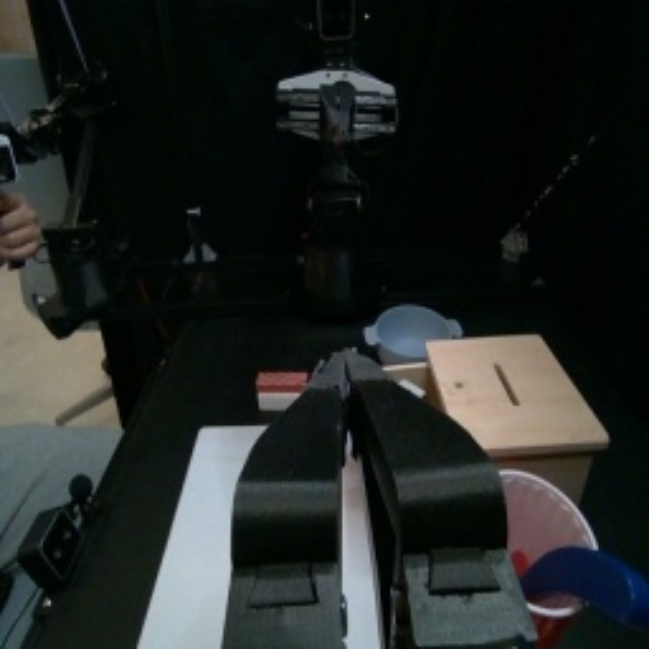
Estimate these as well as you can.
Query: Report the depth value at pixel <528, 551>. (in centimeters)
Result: 33.7
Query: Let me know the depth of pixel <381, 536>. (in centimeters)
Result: 10.6
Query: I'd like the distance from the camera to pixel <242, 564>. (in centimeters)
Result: 7.0
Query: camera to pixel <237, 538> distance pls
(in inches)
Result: 2.8
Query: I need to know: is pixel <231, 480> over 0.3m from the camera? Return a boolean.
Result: True
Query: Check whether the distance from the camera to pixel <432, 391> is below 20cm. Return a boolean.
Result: False
